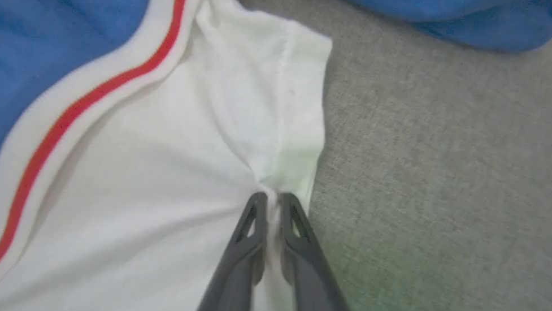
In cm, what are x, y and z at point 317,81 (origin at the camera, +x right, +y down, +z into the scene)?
(1.5, -2.7, 10.2)

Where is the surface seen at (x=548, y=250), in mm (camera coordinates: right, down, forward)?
(112, 39, 109)

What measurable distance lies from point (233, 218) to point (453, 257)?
85mm

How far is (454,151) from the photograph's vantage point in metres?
0.114

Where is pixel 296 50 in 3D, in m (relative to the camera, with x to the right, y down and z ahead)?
(0.007, -0.038, 0.101)

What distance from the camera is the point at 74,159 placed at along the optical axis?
0.315 ft

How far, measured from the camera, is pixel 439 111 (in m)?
0.118

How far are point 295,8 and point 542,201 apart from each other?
133 millimetres

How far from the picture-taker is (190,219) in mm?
94

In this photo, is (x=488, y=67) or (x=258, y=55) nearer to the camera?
(x=258, y=55)

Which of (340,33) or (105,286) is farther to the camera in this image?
(340,33)

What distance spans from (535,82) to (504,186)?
2.40 inches

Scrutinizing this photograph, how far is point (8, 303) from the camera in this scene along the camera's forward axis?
0.086 meters

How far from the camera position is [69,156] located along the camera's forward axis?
9.6cm

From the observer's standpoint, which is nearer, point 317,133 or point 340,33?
point 317,133

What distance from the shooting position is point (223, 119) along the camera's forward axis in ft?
0.321

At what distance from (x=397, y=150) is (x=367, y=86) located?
2.9 centimetres

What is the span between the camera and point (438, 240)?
4.12 inches

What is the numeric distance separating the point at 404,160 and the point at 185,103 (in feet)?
0.285

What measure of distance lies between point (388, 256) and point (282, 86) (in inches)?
2.87

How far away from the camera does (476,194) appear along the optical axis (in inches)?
4.37
